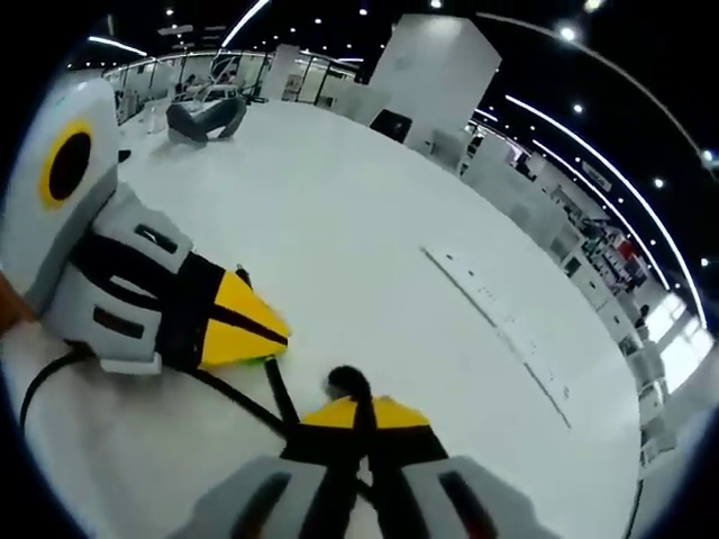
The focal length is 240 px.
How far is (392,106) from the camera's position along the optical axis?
2.085m

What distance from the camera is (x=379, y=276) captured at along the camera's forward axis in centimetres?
20.3

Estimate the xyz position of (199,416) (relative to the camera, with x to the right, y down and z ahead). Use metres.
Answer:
(-0.081, 0.065, 0.085)

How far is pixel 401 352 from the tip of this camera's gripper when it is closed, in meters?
0.035

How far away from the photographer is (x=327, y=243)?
211 mm

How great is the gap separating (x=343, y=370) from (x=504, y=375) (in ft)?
0.485

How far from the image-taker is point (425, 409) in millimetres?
131

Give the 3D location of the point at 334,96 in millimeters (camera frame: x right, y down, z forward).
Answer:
(-747, -5181, 4868)

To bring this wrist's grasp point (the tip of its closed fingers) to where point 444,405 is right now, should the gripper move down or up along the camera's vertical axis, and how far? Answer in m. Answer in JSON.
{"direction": "down", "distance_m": 0.024}

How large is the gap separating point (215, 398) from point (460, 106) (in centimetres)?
323.9

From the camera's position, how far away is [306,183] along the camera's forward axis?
28.6cm

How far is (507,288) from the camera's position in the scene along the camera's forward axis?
11.16 inches

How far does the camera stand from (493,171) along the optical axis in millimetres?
740

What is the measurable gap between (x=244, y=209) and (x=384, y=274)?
0.153 meters

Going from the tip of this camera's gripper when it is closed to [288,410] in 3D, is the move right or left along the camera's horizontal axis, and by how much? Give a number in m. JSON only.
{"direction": "left", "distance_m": 0.048}

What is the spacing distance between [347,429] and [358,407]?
26 millimetres

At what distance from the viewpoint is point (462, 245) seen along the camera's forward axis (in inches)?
12.44

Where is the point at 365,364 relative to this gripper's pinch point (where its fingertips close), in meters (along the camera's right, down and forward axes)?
(-0.009, -0.007, 0.014)

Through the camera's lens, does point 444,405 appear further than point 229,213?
No

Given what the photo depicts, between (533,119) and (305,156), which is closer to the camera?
(305,156)

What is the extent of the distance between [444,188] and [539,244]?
484 millimetres

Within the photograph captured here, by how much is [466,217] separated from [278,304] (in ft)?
1.362

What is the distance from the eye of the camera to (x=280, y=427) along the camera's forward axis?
0.096 m

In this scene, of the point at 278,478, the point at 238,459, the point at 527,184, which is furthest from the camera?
the point at 527,184

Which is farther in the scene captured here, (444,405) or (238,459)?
(444,405)

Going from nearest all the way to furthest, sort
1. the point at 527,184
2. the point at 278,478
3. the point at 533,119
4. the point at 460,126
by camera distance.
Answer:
the point at 278,478
the point at 527,184
the point at 460,126
the point at 533,119

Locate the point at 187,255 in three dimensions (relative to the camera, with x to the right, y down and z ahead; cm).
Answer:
(-8.3, -1.5, 8.9)
